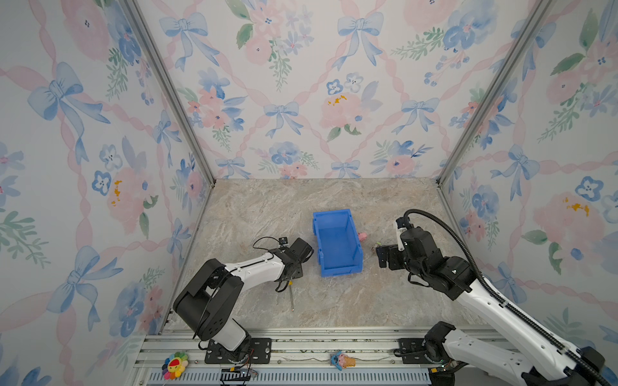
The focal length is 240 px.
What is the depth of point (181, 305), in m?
0.462
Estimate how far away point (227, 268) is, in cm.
49.8
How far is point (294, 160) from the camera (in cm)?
116.9
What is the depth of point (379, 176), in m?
1.239
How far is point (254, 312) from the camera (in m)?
0.833
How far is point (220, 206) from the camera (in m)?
1.126
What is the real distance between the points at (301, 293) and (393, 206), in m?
0.587
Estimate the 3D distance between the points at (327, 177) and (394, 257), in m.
0.659
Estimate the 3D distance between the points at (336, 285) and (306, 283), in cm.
11.4
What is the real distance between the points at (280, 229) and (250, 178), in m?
0.364
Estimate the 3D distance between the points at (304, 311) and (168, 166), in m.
0.733
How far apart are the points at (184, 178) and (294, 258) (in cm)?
63.8
